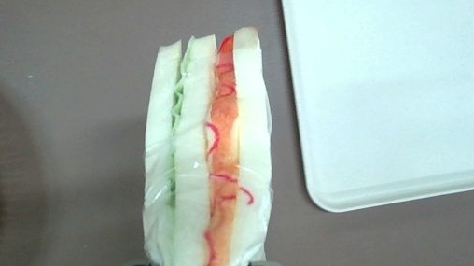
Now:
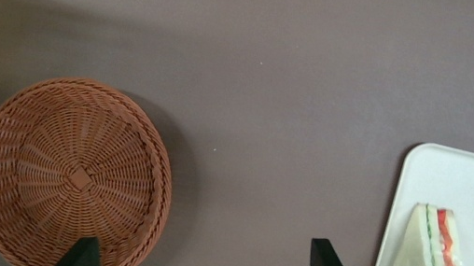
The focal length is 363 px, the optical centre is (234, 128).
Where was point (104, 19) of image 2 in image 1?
out of view
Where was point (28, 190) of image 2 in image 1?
out of view
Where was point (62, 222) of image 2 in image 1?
out of view
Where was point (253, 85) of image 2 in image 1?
out of view
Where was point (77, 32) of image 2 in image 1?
out of view
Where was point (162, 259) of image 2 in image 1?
[24, 257]
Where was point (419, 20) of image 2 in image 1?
out of view
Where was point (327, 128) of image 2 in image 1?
out of view
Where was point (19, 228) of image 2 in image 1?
out of view
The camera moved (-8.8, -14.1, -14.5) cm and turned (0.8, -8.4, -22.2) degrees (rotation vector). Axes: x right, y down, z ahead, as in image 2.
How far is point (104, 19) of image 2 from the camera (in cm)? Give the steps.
Match in image 1: out of view, so can't triangulate
Depth by eye ~ 54.1 cm
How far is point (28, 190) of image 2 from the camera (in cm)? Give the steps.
Match in image 1: out of view, so can't triangulate
Depth by eye ~ 54.7 cm
